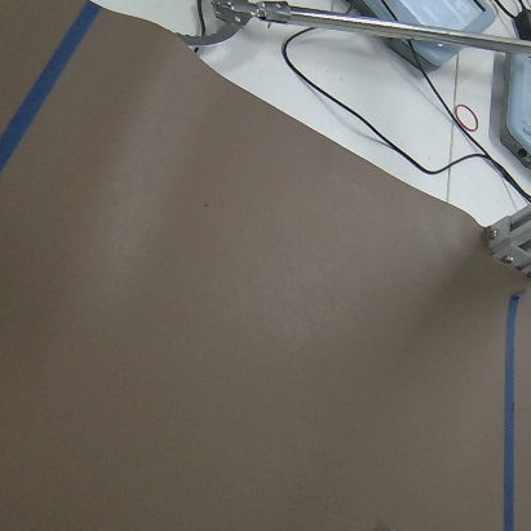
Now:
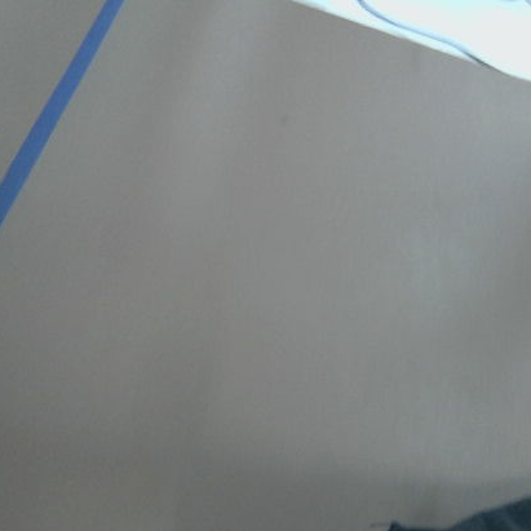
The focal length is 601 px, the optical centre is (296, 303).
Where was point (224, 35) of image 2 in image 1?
[162, 109]
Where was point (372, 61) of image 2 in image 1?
[289, 153]
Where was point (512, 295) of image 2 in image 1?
[370, 386]
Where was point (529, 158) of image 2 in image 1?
[403, 262]
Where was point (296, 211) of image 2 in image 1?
[206, 294]
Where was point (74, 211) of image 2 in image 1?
[7, 276]
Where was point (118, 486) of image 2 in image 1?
out of view
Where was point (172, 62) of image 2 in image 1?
[112, 132]
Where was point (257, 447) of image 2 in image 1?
[149, 510]
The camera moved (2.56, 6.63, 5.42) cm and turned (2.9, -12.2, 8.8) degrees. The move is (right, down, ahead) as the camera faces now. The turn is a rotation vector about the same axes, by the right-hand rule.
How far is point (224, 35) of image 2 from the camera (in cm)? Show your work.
Same point in image 1: (162, 109)
Lens distortion: small
With the camera's turn undone = (162, 109) rotated by (-2.9, 12.2, -8.8) degrees = (268, 159)
Disparity in y = 159 - 35 = 124 px
Pixels from centre = 159 - 303 = -144 px
Depth = (focal length * move down - pixels from centre * move ahead) / disparity = (601 * 6.63 - (-144) * 5.42) / 124 = (3984.63 - (-780.48)) / 124 = 4765.11 / 124 = 38.4 cm
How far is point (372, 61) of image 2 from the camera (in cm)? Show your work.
Same point in image 1: (289, 153)
Lens distortion: small
With the camera's turn undone = (289, 153) rotated by (-2.9, 12.2, -8.8) degrees = (397, 176)
Disparity in y = 176 - 61 = 115 px
Pixels from centre = 176 - 303 = -127 px
Depth = (focal length * move down - pixels from centre * move ahead) / disparity = (601 * 6.63 - (-127) * 5.42) / 115 = (3984.63 - (-688.34)) / 115 = 4672.97 / 115 = 40.6 cm
